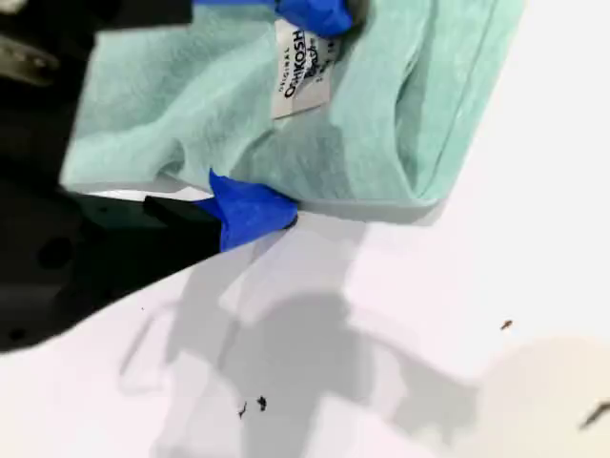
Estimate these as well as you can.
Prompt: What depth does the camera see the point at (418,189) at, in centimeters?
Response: 10 cm.

